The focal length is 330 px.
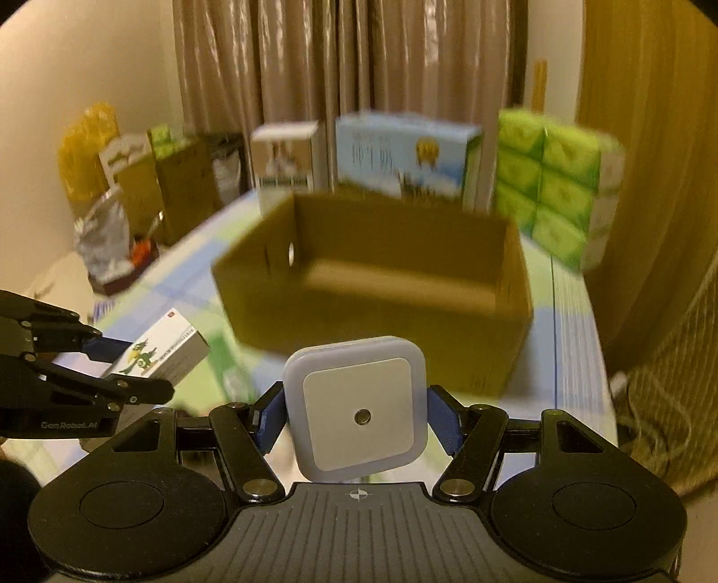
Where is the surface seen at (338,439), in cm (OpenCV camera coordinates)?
(-0.7, 4.9, 12.3)

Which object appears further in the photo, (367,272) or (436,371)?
(367,272)

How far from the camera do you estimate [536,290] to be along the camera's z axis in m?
0.501

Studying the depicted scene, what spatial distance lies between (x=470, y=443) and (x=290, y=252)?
1.590ft

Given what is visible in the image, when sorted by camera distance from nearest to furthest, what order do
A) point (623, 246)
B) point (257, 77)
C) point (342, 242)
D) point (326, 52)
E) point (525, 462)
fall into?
point (525, 462), point (342, 242), point (623, 246), point (326, 52), point (257, 77)

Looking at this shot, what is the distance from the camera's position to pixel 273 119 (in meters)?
1.473

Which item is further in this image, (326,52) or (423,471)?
(326,52)

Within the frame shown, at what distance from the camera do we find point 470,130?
539 mm

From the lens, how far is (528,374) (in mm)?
379

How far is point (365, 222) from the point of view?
1.614 feet

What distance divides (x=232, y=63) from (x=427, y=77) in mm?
1010

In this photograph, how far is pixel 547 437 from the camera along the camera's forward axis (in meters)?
0.070

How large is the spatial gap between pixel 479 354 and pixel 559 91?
723mm

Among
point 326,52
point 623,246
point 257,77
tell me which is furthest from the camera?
point 257,77

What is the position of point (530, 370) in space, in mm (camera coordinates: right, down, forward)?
(219, 75, 385)

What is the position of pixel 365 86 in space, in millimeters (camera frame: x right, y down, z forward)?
(33, -993, 1255)

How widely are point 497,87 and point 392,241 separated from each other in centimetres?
113.9

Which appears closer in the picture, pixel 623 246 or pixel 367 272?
pixel 367 272

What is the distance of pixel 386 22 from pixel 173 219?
1224mm

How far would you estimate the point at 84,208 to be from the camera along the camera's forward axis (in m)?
1.209

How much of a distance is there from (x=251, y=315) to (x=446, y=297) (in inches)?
11.02

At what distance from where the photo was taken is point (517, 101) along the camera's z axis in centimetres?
111.1

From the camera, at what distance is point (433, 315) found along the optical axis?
0.297 m
